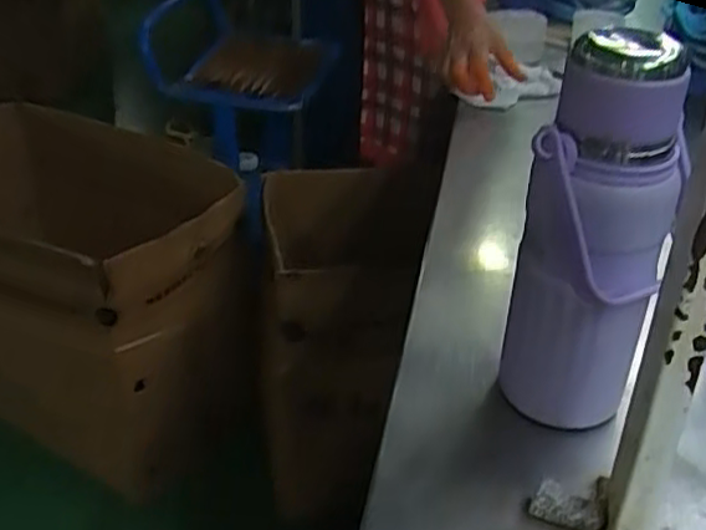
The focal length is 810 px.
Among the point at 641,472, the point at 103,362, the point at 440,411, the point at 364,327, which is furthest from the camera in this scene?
the point at 103,362

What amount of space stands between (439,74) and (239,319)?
0.512m

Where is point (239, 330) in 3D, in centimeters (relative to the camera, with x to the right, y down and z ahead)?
(-17.3, 9.9, 123.4)

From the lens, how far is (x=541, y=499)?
19.55 inches

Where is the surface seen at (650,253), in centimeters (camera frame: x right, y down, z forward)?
(17.4, -0.7, 47.2)

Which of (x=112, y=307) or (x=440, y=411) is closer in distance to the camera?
(x=440, y=411)

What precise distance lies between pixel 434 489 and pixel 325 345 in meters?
0.659

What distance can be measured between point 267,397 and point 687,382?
948 millimetres

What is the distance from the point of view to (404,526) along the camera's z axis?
49.3cm

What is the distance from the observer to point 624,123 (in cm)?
45.2

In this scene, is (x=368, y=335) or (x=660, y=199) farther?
(x=368, y=335)

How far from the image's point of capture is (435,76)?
1327 millimetres

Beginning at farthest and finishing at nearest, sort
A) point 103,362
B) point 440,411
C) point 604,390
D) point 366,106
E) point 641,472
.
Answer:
point 366,106, point 103,362, point 440,411, point 604,390, point 641,472

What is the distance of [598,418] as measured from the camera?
1.814 feet

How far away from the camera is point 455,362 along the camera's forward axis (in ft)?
2.106

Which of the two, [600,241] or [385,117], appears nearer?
[600,241]

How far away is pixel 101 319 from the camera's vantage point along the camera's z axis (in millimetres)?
1199

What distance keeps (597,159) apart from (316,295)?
2.228 ft

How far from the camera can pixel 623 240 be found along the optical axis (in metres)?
0.467

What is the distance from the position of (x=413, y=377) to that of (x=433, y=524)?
0.143 metres

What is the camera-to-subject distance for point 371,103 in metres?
1.557

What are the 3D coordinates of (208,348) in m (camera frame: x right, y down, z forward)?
(-0.228, 0.132, 1.281)

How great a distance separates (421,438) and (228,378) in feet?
2.550
